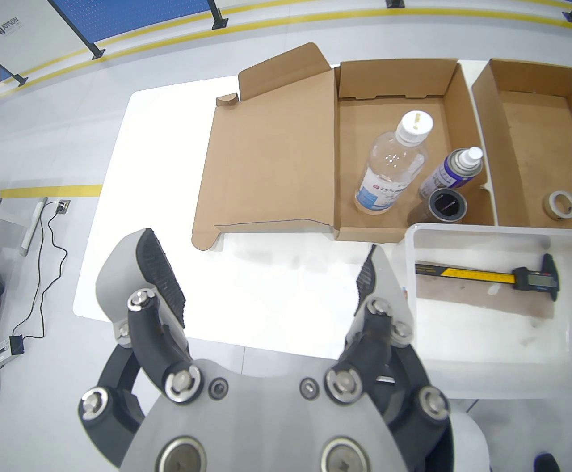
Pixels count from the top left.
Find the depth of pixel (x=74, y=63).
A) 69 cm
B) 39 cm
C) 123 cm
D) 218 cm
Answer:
D
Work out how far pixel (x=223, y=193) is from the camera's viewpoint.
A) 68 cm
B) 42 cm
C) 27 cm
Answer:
B
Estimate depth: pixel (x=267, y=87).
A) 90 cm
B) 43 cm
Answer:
B
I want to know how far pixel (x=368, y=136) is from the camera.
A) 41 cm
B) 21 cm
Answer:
A
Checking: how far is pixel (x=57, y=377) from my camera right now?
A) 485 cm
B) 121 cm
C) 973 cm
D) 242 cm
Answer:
B
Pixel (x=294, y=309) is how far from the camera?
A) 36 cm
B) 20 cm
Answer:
A
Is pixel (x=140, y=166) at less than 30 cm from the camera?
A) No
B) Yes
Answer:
A
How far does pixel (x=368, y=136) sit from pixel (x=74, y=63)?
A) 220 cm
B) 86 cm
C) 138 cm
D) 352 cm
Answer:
D
